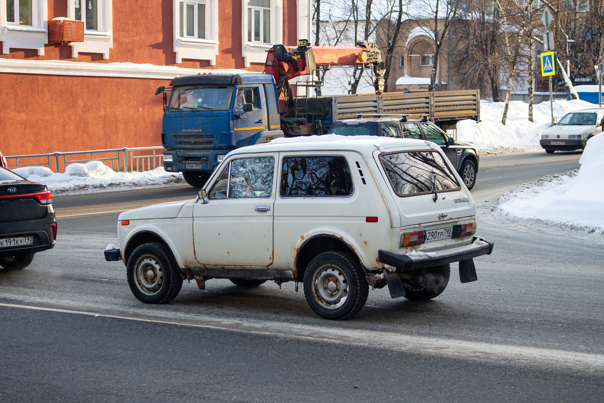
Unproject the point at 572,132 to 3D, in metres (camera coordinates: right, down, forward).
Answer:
(10.90, -2.79, 27.33)

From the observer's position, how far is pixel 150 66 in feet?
86.3

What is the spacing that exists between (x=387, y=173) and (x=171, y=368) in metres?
2.55

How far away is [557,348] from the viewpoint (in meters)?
5.42

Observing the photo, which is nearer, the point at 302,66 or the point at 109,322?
the point at 109,322

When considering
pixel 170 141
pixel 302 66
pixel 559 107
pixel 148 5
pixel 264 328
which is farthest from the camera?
pixel 559 107

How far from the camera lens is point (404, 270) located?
5.85 metres

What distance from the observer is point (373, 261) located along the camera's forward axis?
236 inches

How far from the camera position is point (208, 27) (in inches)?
1111

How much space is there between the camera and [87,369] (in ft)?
16.9

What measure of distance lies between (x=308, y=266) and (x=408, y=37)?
5693 centimetres

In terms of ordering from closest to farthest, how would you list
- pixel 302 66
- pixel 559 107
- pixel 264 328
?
pixel 264 328, pixel 302 66, pixel 559 107

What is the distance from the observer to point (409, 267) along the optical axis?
230 inches

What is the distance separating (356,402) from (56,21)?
2213 centimetres

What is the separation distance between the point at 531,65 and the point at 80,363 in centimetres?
4074

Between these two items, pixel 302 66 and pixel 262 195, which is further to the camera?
pixel 302 66

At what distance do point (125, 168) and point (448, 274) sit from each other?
16.2 m

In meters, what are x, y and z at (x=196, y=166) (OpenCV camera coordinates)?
(-2.69, -0.89, 17.33)

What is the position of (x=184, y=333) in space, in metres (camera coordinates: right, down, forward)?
(-1.05, 1.18, 6.07)

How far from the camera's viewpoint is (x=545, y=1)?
1517 inches

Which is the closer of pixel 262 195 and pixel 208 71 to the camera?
pixel 262 195

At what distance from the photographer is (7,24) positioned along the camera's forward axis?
74.5 ft

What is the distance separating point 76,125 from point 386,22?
37.2 m
